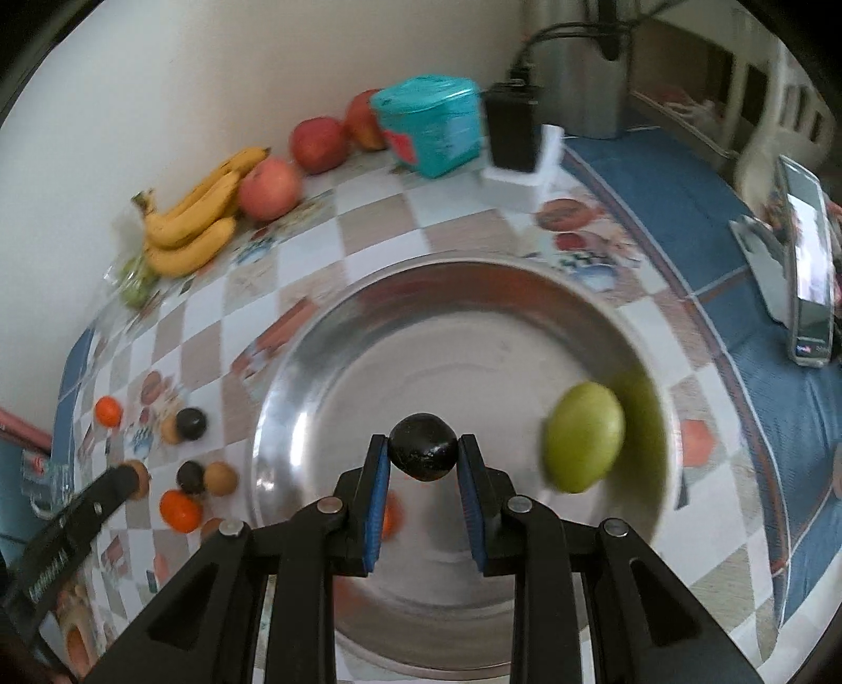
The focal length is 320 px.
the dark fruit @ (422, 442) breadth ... 0.026 metres
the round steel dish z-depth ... 0.198 metres
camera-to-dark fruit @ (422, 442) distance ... 0.114 metres
